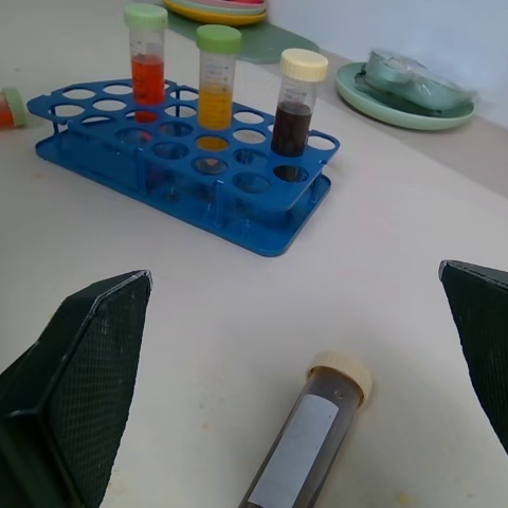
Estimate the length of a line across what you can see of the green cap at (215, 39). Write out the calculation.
Actual size ≈ 3.1 cm
Edge pixels: (197, 39), (240, 39)
Size in the image = 240 - 197 = 43 px
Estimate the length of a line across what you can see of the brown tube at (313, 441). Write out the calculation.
Actual size ≈ 2.5 cm
Edge pixels: (283, 426), (337, 453)
Size in the image = √((337 - 283)² + (453 - 426)²) = 60 px
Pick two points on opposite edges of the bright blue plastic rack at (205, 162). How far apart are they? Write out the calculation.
Actual size ≈ 25.4 cm
Edge pixels: (30, 100), (319, 203)
Size in the image = √((319 - 30)² + (203 - 100)²) = 307 px
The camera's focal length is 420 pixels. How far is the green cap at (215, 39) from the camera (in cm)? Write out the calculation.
Distance from the camera = focal length × actual size / size in the image = 420 × 3.1 / 43 = 30.3 cm
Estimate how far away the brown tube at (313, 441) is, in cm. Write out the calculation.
Distance from the camera = focal length × actual size / size in the image = 420 × 2.5 / 60 = 17.5 cm
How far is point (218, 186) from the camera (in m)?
0.287
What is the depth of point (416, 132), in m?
0.519
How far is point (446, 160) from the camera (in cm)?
47.2
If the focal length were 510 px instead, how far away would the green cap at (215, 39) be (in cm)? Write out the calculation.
Distance from the camera = focal length × actual size / size in the image = 510 × 3.1 / 43 = 36.8 cm
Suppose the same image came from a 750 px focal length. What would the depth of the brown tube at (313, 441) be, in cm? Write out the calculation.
Distance from the camera = focal length × actual size / size in the image = 750 × 2.5 / 60 = 31.2 cm
